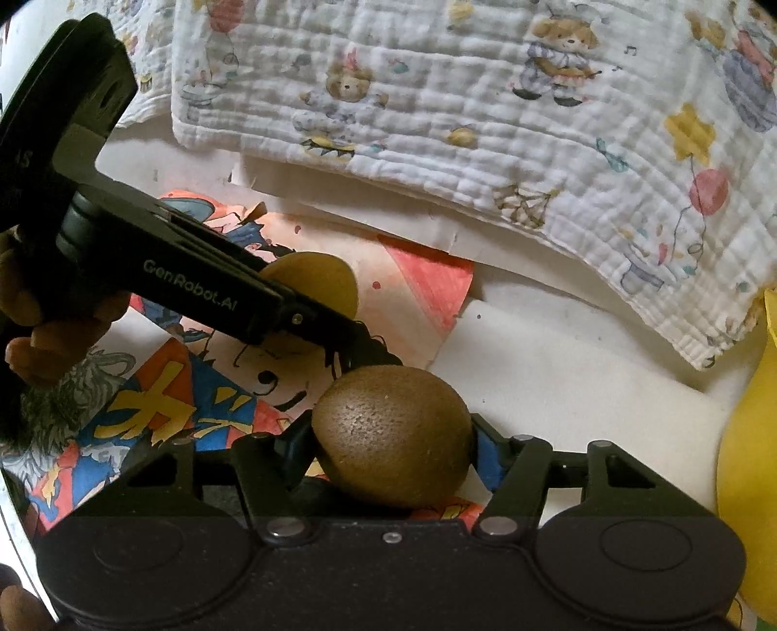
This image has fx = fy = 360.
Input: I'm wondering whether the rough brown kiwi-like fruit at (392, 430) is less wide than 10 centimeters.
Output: yes
